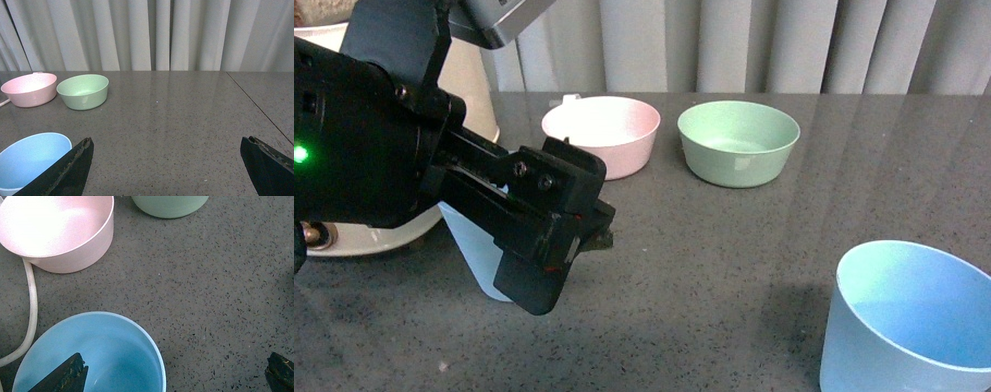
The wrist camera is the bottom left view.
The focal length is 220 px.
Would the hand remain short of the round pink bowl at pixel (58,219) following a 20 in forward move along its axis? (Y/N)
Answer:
N
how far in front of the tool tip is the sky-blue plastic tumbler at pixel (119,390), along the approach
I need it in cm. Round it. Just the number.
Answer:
5
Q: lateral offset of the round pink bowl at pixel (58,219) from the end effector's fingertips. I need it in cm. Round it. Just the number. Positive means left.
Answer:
12
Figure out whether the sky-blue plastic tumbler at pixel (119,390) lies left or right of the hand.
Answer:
left
